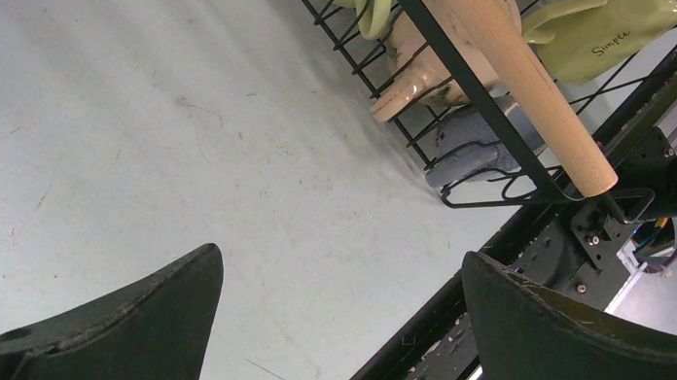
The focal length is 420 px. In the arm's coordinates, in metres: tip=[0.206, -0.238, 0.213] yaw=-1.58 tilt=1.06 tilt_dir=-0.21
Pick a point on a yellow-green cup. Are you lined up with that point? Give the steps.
Yellow-green cup: at (589, 29)
Going straight down, the gripper lands at: (259, 266)
Gap right in the image ~ 0.283 m
Gap up in the image ~ 0.216 m
Image right, in the arm's axes = (cos(yaw), sin(yaw)) = (cos(-1.58), sin(-1.58)) = (-0.009, -1.000)
Image up, in the arm's axes = (-sin(yaw), cos(yaw)) = (1.000, -0.009)
Move = gap right * image right + gap up * image up = 0.283 * (-0.009, -1.000) + 0.216 * (1.000, -0.009) = (0.213, -0.285) m
New position = tip + move = (0.206, -0.238) + (0.213, -0.285) = (0.419, -0.523) m
Distance to move = sqrt(0.213**2 + (-0.285)**2) = 0.356 m
Lined up (within 0.02 m)? 0.356 >= 0.02, so no
